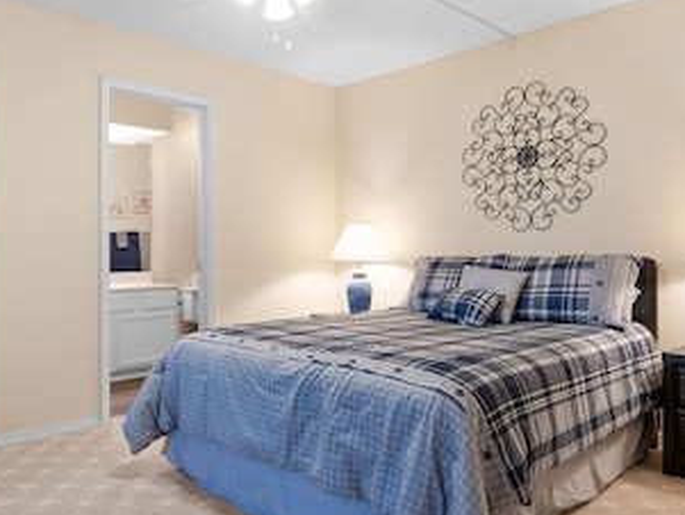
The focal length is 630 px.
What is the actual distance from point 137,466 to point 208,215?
1895 mm

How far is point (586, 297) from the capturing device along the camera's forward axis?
3.41m

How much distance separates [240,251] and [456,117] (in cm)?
183

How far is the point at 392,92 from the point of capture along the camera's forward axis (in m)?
4.91

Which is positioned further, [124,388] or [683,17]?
[124,388]

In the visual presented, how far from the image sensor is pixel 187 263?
582cm

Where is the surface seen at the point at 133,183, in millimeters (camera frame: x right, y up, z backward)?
(-2072, 731, -6014)

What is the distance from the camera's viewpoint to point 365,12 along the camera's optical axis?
3.68 metres

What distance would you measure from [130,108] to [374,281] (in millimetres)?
2570

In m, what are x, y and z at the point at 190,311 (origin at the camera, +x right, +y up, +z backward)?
(-1.37, -0.47, -5.48)

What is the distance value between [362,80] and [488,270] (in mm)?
2157

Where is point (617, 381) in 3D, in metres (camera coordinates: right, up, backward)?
(1.20, -0.54, -2.87)

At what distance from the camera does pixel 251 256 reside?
4658 millimetres

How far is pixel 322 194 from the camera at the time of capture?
5202mm

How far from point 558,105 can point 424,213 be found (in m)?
1.20

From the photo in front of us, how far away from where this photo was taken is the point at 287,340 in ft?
8.66

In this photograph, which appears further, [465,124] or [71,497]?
[465,124]

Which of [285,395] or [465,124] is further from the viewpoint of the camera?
[465,124]

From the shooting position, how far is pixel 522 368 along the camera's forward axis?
2.33 meters

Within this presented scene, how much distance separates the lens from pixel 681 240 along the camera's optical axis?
3500 millimetres

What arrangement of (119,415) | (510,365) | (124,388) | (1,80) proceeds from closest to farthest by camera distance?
(510,365), (1,80), (119,415), (124,388)

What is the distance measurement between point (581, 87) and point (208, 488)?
3.07m

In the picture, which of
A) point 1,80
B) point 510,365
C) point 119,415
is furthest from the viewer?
point 119,415
